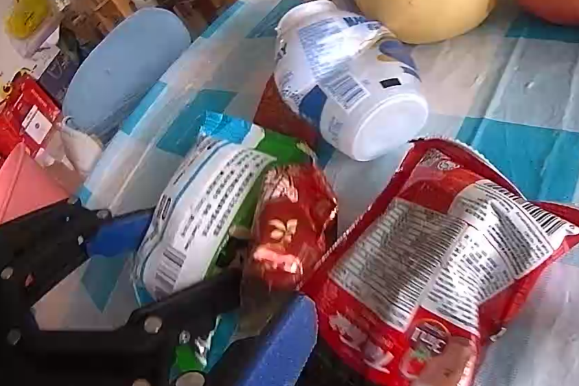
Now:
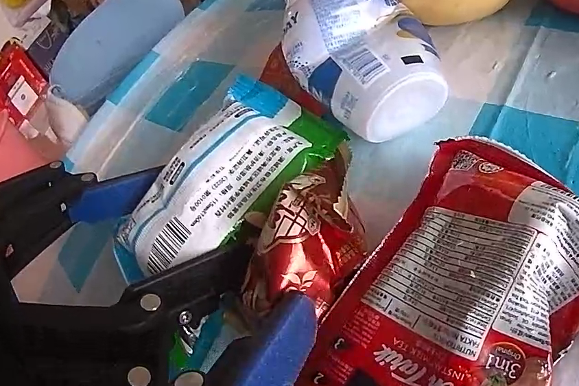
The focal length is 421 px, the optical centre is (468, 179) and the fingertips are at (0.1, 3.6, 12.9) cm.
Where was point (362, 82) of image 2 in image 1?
[345, 107]
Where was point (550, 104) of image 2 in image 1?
[528, 113]
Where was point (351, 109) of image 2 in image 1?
[337, 132]
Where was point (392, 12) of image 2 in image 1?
[374, 36]
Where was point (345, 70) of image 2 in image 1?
[330, 97]
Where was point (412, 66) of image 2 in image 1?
[390, 89]
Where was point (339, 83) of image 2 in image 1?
[325, 109]
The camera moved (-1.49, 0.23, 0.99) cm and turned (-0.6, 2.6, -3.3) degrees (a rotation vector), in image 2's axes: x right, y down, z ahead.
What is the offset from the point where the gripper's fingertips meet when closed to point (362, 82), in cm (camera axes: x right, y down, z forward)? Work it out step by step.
Match in image 1: (345, 107)
Lens distortion: small
Without the rotation = (345, 107) rotated by (0.6, -2.6, 3.3) degrees = (328, 94)
Parallax in x = 328 − 362 = -34 px
Pixels from centre = 328 − 468 = -140 px
Depth = (focal length × move right − pixels from centre × move ahead) ÷ parallax = (421 × (-1.49) − (-140) × 0.99) ÷ (-34) = (-627.29 − (-138.6)) ÷ (-34) = -488.69 ÷ (-34) = 14.4 cm
Right of the camera ≈ -3.8 cm
Down from the camera ≈ -3.4 cm
From the fingertips = (right, down, depth) − fingertips = (-3.8, -3.4, 14.4) − (0.1, 3.6, 12.9) = (-3.9, -7.0, 1.5) cm
Between the fingers? no
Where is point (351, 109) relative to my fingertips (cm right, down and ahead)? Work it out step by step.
Match in image 1: (337, 132)
Lens distortion: small
Without the rotation = (337, 132) rotated by (0.6, -2.6, 3.3) degrees = (319, 119)
Parallax in x = 319 − 351 = -32 px
Pixels from centre = 319 − 468 = -149 px
Depth = (focal length × move right − pixels from centre × move ahead) ÷ parallax = (421 × (-1.49) − (-149) × 0.99) ÷ (-32) = (-627.29 − (-147.51)) ÷ (-32) = -479.78 ÷ (-32) = 15.0 cm
Right of the camera ≈ -4.3 cm
Down from the camera ≈ -2.6 cm
From the fingertips = (right, down, depth) − fingertips = (-4.3, -2.6, 15.0) − (0.1, 3.6, 12.9) = (-4.4, -6.2, 2.1) cm
Between the fingers? no
